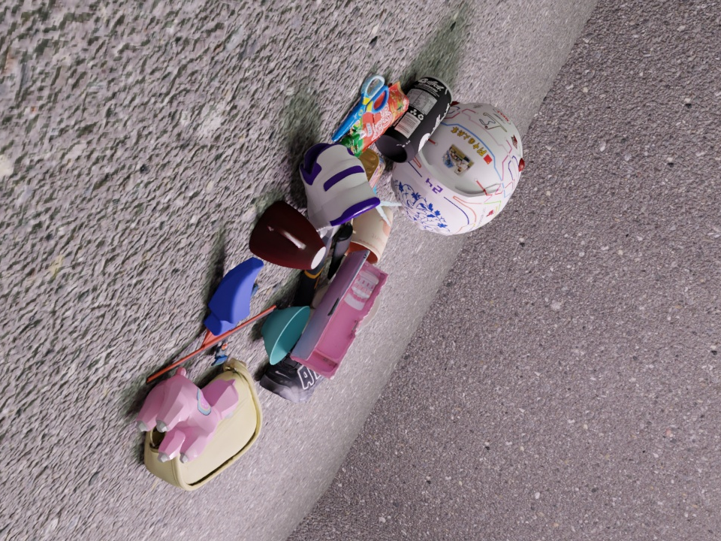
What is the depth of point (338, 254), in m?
1.230
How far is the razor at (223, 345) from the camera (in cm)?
105.3
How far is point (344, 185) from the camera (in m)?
0.935
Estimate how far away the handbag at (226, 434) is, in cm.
109.9
